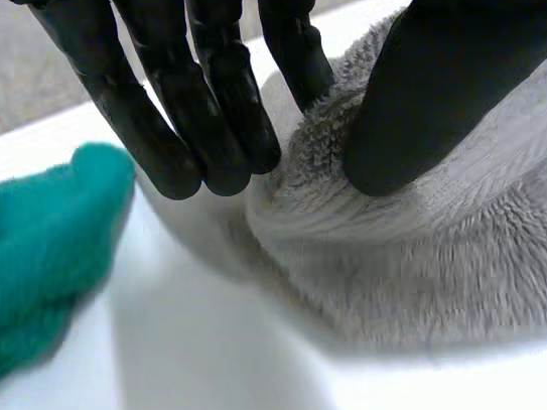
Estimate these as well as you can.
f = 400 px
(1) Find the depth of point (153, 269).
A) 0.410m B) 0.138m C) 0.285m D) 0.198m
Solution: D) 0.198m
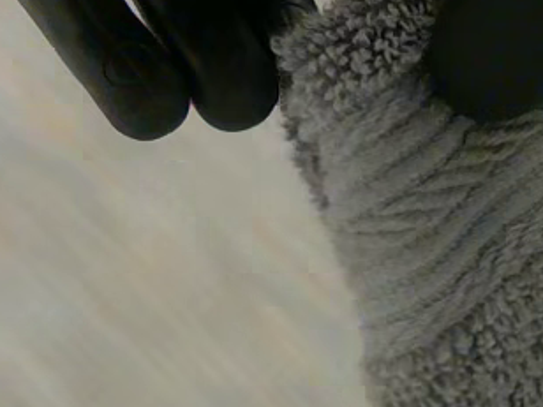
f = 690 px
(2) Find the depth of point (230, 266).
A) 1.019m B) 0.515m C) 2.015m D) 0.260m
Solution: B) 0.515m
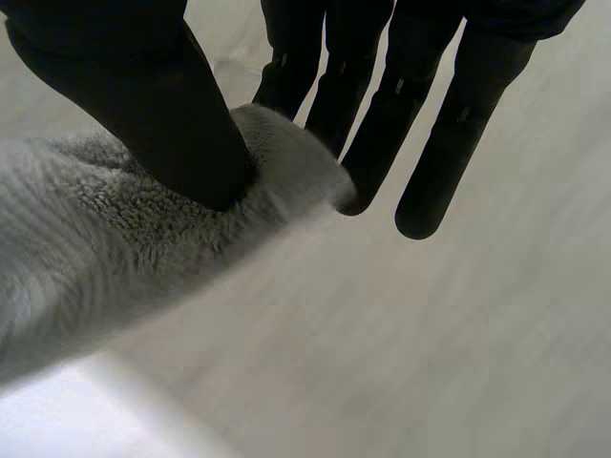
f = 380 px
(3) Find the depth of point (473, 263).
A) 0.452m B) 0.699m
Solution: A) 0.452m
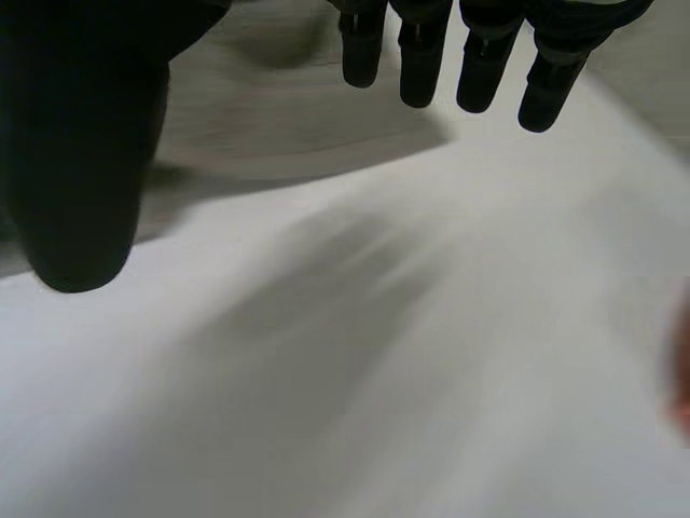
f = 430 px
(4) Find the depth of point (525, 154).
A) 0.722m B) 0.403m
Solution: B) 0.403m
